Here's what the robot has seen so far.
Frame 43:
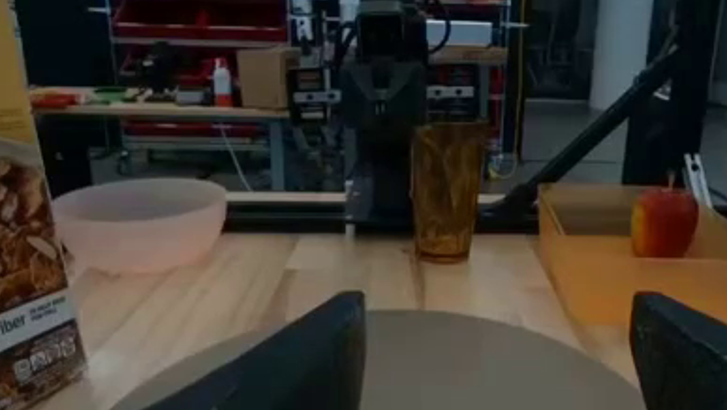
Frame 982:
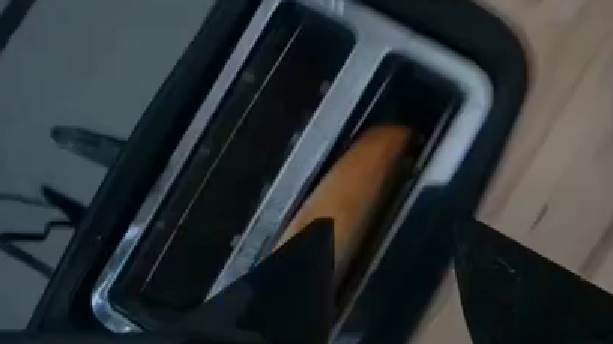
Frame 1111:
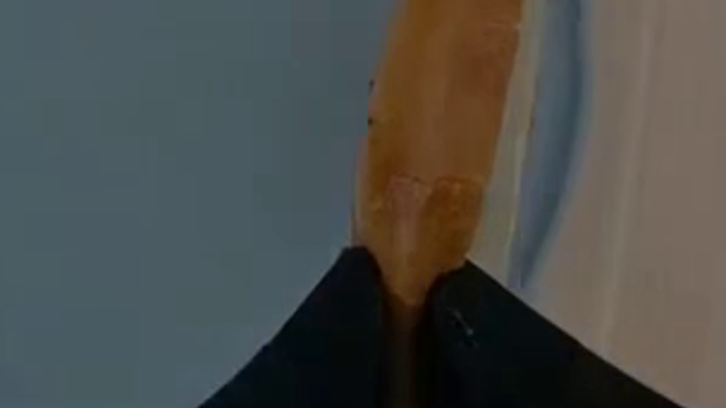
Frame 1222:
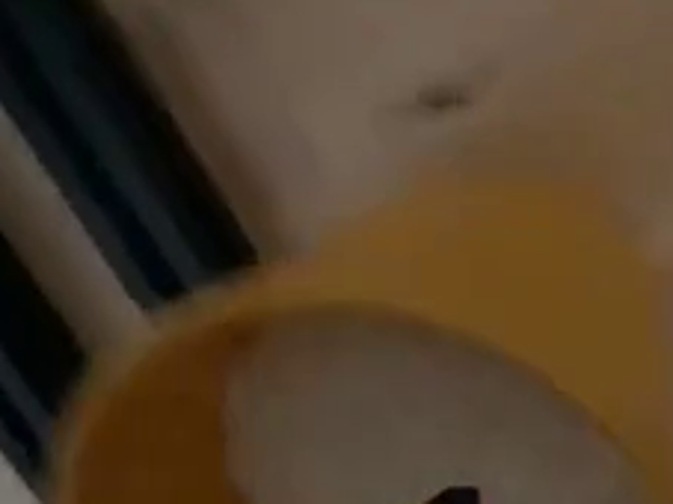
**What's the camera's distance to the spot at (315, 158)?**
Roughly 0.22 m from the viewpoint.

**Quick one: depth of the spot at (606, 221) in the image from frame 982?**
I'd estimate 0.28 m.

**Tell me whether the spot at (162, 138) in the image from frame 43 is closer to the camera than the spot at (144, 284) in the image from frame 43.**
nope

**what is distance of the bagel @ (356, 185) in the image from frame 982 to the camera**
Approximately 0.16 m.

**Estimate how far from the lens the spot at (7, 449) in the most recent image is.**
Depth: 0.26 m.

